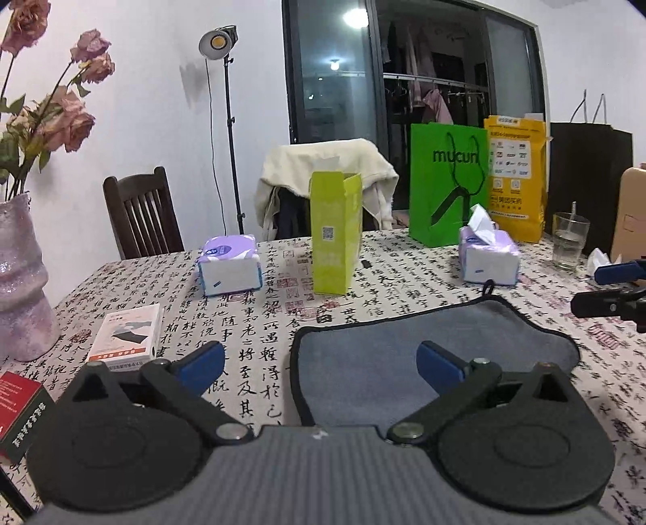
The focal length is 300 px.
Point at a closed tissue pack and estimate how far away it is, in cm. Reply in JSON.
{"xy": [230, 267], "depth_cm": 46.5}
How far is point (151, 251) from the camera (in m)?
0.935
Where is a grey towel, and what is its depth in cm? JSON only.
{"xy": [384, 364], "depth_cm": 29.5}
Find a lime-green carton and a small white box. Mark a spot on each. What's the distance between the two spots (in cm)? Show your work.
Lime-green carton: at (335, 234), depth ≈ 42.4 cm
Small white box: at (125, 335), depth ≈ 33.0 cm
Difference across the image ≈ 30.9 cm
Depth difference = 42.4 − 33.0 = 9.4 cm
Total distance = √(difference across the image² + depth difference²) = √(30.9² + 9.4²) = 32.3 cm
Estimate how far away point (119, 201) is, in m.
0.732
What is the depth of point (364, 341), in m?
0.334
